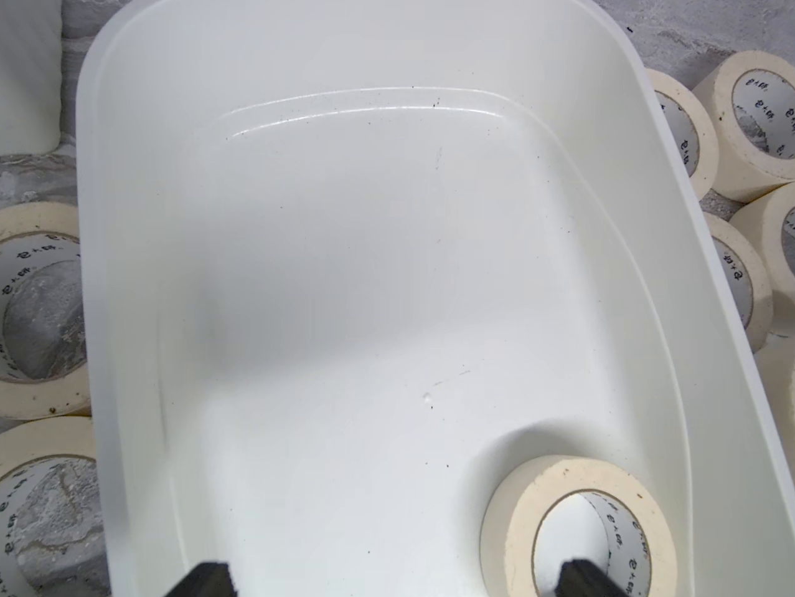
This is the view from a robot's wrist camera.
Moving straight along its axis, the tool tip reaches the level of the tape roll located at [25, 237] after 0.17m.
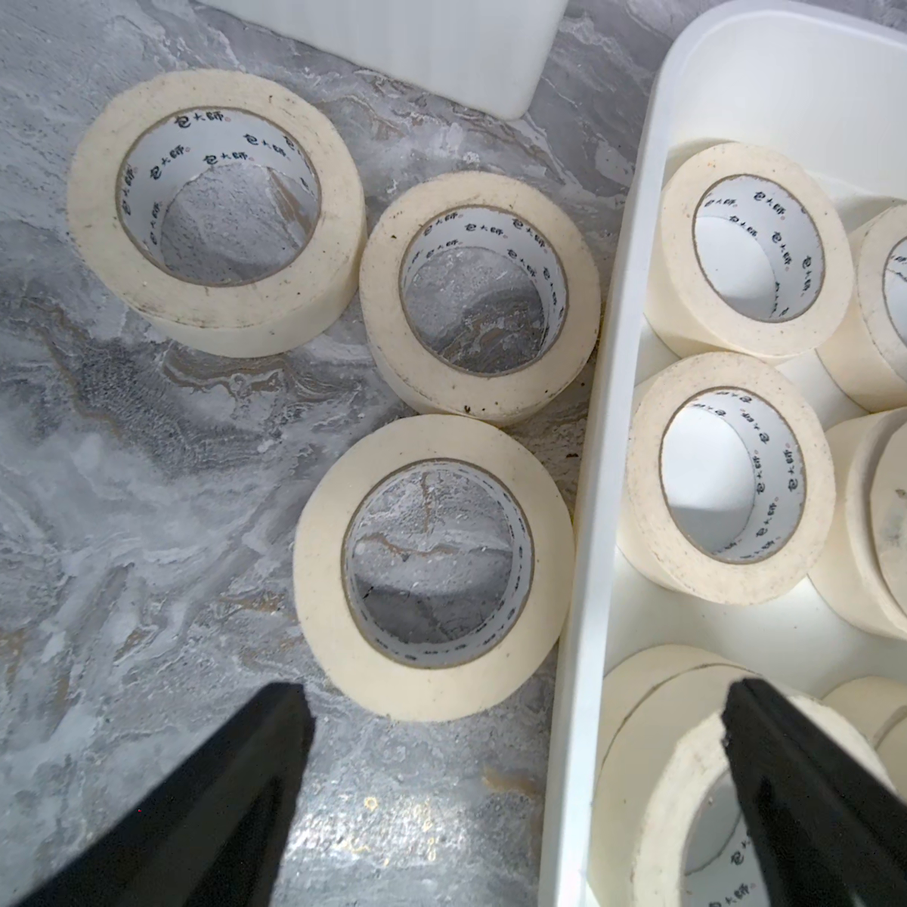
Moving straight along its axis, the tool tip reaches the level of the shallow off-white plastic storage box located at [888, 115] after 0.26m.
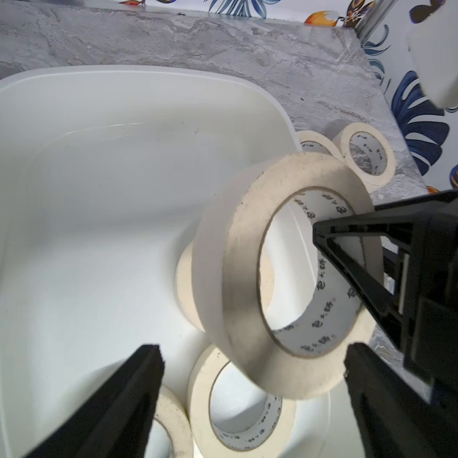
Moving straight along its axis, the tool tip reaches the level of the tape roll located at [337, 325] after 0.05m.
